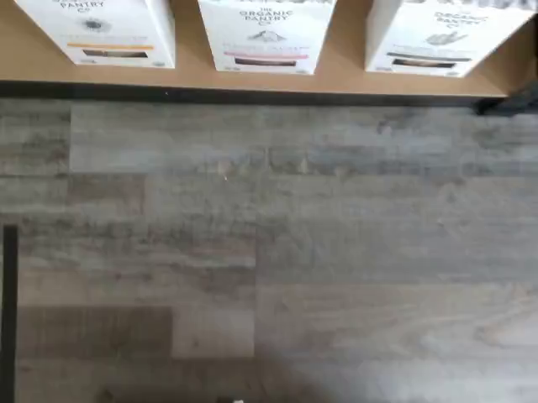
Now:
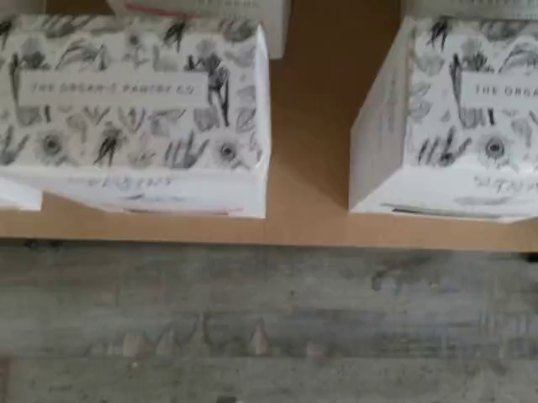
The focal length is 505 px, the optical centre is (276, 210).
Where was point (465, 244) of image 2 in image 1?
[436, 91]
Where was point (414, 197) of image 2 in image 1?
[406, 40]
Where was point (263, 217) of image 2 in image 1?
[312, 73]
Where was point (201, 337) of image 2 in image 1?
[267, 163]
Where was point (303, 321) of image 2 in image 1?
[332, 153]
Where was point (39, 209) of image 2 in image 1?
[173, 68]
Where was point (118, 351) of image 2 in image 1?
[214, 171]
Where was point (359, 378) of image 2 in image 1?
[368, 187]
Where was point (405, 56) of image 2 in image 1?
out of view
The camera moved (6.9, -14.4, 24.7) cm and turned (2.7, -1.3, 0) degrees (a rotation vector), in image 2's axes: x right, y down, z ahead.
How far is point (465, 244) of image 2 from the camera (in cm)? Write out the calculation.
Same point in image 1: (436, 91)
Lens distortion: small
With the camera's turn undone = (436, 91) rotated by (-2.7, 1.3, 0) degrees = (447, 115)
Parallax in y = 115 - 244 = -129 px
Pixels from centre = 115 - 210 = -95 px
Depth = (focal length * move down - pixels from centre * move ahead) / parallax = (505 * (-14.4) - (-95) * 24.7) / (-129) = (-7272 - (-2346.5)) / (-129) = -4925.5 / (-129) = 38.2 cm
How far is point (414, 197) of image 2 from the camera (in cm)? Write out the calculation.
Same point in image 1: (406, 40)
Lens distortion: small
With the camera's turn undone = (406, 40) rotated by (-2.7, 1.3, 0) degrees = (416, 65)
Parallax in y = 65 - 197 = -132 px
Pixels from centre = 65 - 210 = -145 px
Depth = (focal length * move down - pixels from centre * move ahead) / parallax = (505 * (-14.4) - (-145) * 24.7) / (-132) = (-7272 - (-3581.5)) / (-132) = -3690.5 / (-132) = 28.0 cm
